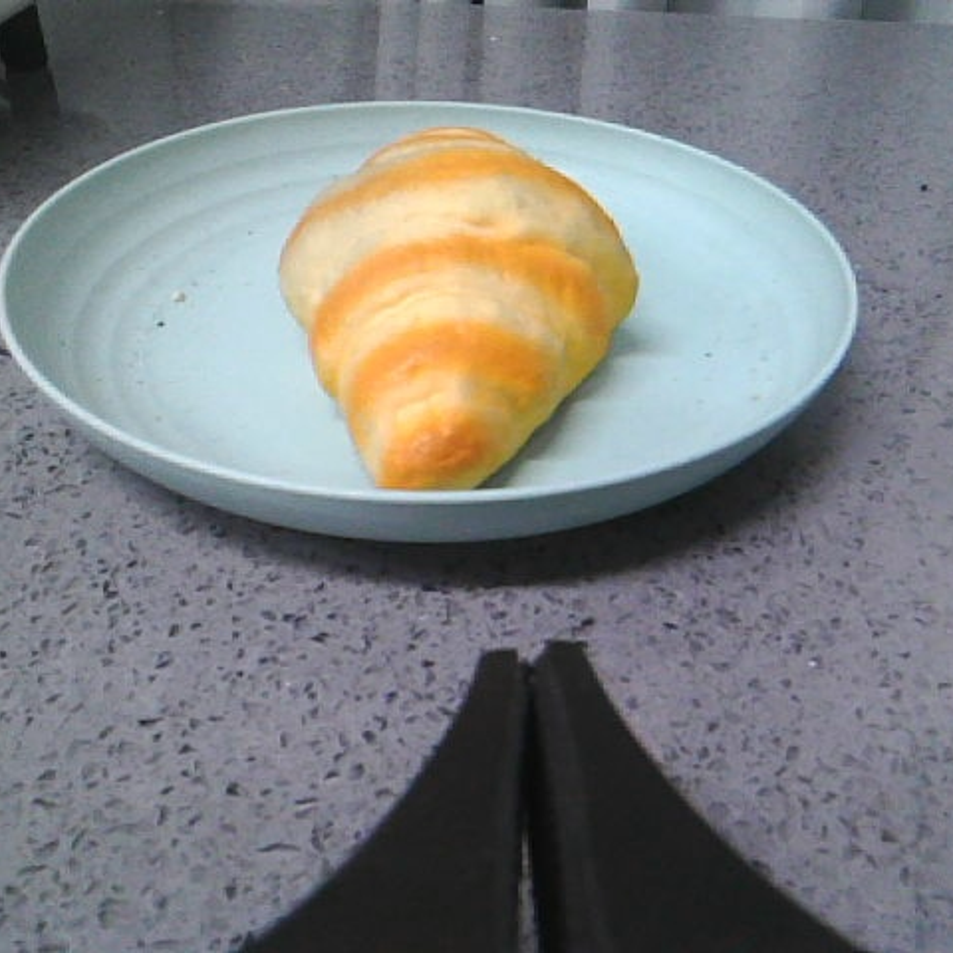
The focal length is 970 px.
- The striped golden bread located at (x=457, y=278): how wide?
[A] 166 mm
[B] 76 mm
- B
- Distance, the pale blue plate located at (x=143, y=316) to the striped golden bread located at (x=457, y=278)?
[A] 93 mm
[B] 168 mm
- A
